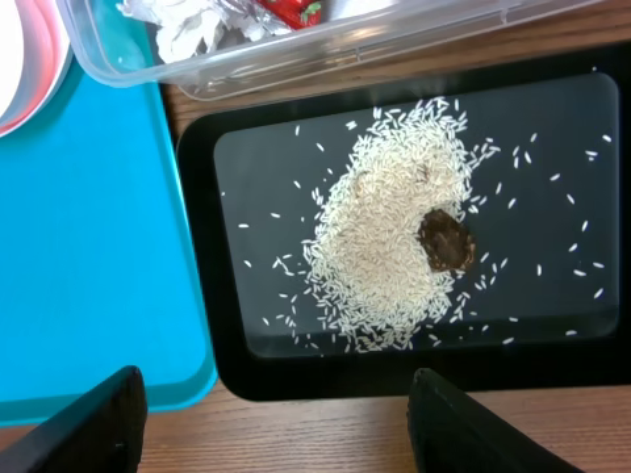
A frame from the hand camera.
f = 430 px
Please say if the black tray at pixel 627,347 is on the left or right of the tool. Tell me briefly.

Should be right.

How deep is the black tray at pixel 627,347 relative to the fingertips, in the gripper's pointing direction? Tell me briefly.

13.9 centimetres more.

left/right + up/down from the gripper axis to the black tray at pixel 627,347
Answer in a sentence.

You'd move 21.8 centimetres right and 10.1 centimetres down.

